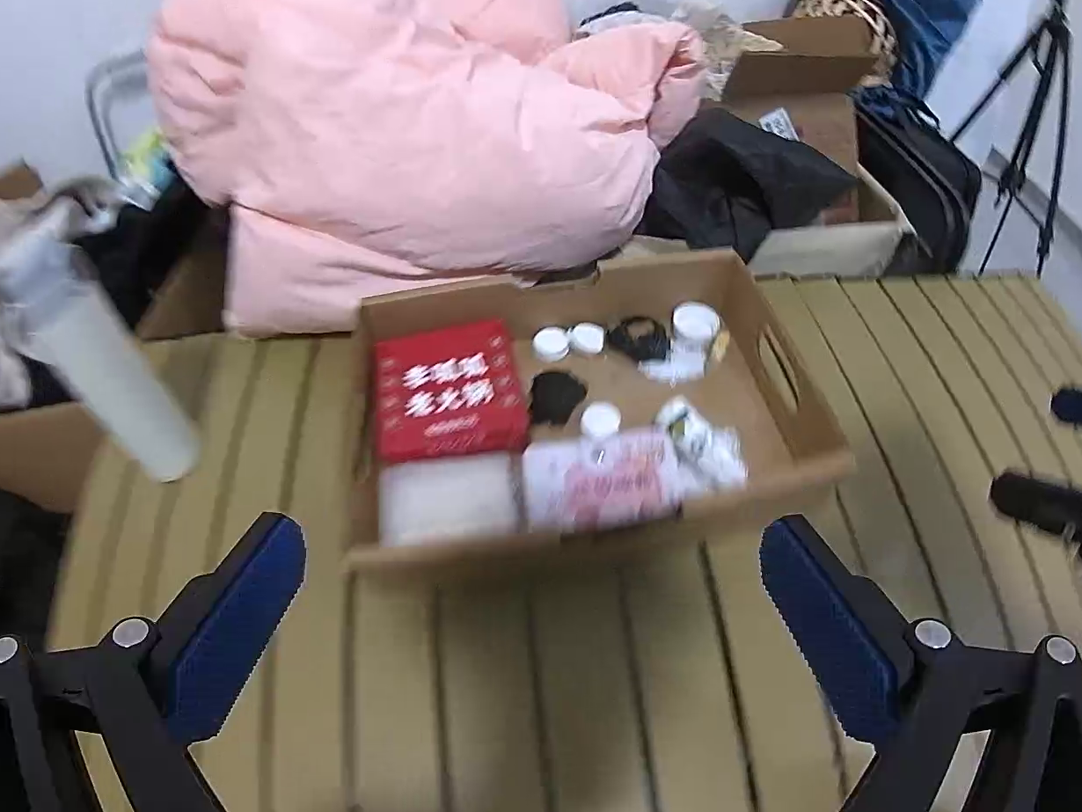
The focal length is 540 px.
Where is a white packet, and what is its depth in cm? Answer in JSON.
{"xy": [447, 506], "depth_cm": 31.9}
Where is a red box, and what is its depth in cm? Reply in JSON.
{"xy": [447, 387], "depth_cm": 39.0}
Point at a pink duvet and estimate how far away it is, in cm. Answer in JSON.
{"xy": [394, 136], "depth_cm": 37.0}
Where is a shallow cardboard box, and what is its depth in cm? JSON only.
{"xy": [799, 383], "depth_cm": 34.7}
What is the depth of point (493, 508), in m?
0.323
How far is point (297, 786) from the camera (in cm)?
23.2
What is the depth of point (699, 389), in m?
0.415
